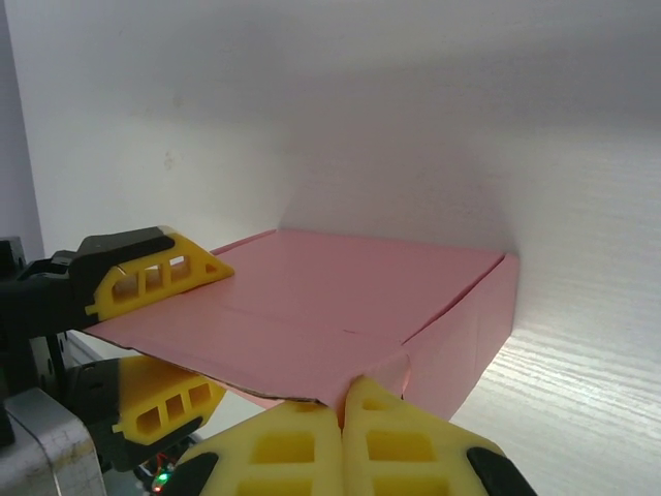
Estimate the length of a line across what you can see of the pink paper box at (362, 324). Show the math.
Actual size ≈ 14.5 cm
Edges: (154, 304), (505, 339)
Apparent size = √((505 − 154)² + (339 − 304)²) = 353 px
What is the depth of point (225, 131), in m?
0.28
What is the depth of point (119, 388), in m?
0.16
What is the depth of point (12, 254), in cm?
14.9
